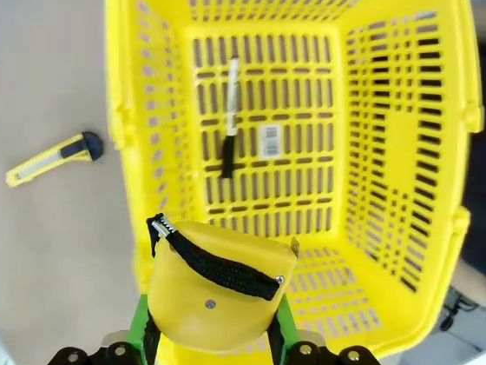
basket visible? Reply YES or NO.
YES
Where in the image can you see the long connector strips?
No long connector strips in this image
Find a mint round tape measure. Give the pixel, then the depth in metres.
Not in frame
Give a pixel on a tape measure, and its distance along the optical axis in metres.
(214, 297), 0.117 m
